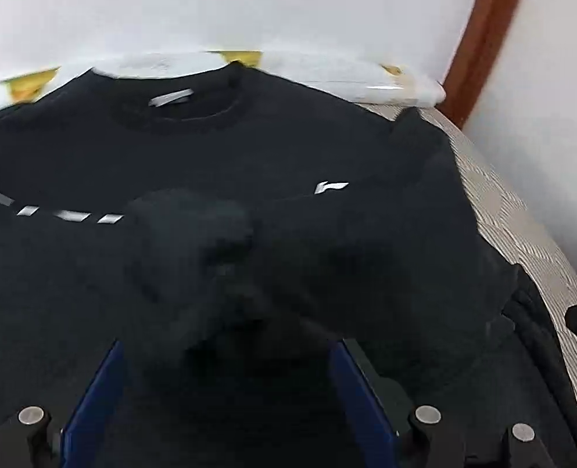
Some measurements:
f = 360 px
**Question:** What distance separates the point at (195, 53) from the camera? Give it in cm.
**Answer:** around 36.8 cm

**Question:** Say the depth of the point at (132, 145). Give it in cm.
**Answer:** around 27.7 cm

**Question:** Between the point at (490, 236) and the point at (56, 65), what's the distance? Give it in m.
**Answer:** around 0.523 m

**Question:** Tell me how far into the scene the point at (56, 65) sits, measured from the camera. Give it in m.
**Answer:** around 0.303 m

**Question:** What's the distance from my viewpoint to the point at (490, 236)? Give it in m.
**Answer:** around 0.355 m

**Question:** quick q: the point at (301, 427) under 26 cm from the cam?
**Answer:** yes

